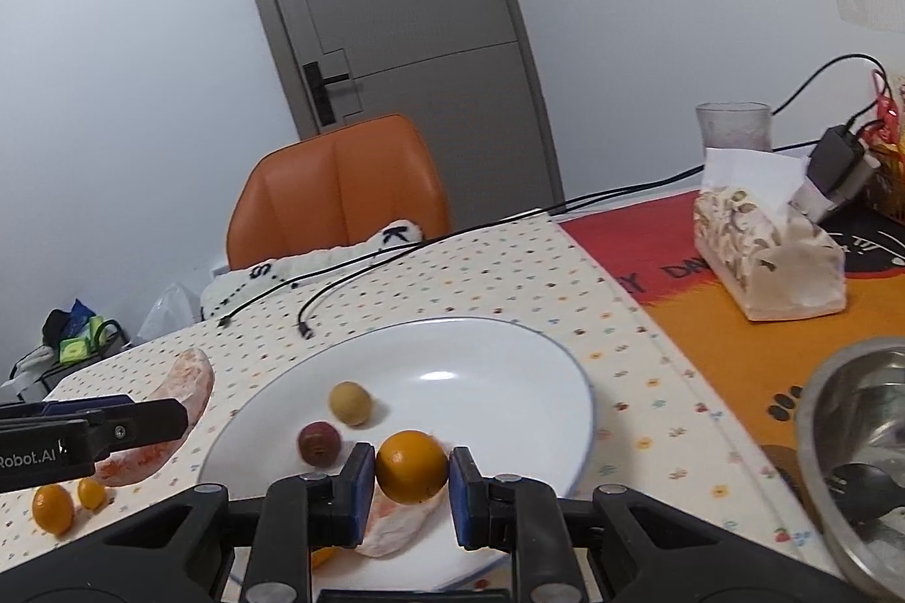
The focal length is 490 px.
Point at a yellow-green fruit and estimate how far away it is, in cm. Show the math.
Position in the image: (348, 402)
Endpoints: (332, 388), (368, 417)
Span in the image = √((368 − 332)² + (417 − 388)²) = 46 px
Real span ≈ 2.8 cm
Distance = focal length × real span / span in the image = 490 × 2.8 / 46 = 29.8 cm
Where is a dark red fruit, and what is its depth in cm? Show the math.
Position in the image: (320, 443)
Endpoints: (297, 444), (341, 444)
Span in the image = 341 − 297 = 44 px
Real span ≈ 2.5 cm
Distance = focal length × real span / span in the image = 490 × 2.5 / 44 = 27.8 cm
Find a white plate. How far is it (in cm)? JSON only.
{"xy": [490, 387], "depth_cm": 27.4}
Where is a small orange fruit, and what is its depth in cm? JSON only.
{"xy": [51, 501], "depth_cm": 26.5}
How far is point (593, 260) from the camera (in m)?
0.412
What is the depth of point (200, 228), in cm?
168.5
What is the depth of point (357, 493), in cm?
10.3
